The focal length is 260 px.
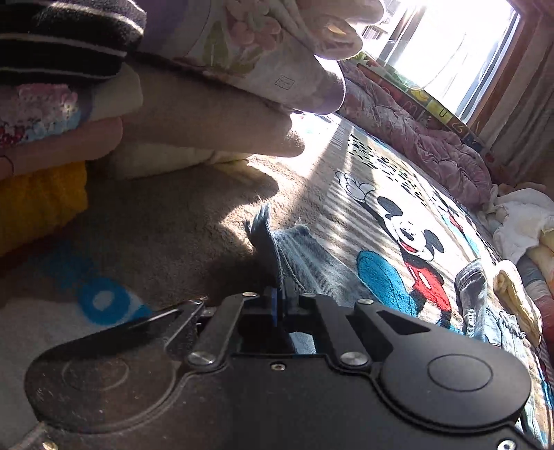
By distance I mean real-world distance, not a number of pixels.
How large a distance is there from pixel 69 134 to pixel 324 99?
208 mm

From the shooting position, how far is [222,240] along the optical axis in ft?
0.617

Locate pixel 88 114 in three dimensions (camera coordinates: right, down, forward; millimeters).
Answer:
(-80, -46, 80)

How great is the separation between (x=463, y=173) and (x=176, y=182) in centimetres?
149.8

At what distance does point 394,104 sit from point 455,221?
935 millimetres

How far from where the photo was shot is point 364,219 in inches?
13.57

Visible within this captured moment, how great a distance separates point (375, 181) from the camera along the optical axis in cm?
52.1

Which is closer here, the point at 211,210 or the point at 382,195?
the point at 211,210

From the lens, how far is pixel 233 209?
22.2 cm

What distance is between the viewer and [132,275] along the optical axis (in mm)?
130

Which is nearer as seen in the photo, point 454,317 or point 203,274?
point 203,274

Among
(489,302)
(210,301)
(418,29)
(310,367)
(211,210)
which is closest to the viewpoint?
(310,367)

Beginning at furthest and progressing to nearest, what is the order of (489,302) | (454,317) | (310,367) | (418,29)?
(418,29) > (489,302) > (454,317) > (310,367)

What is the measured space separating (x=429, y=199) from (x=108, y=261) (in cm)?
82.5

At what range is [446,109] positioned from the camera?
4.193ft

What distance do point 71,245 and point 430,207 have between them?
0.750 metres

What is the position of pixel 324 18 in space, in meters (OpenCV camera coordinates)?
(0.037, -0.163, 0.156)

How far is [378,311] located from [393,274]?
208mm

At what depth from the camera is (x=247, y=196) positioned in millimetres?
249

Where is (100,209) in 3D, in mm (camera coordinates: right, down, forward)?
(-123, -9, 148)

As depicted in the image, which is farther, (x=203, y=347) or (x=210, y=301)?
(x=210, y=301)

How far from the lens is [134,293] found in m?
0.123

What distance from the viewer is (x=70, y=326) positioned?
8.8cm
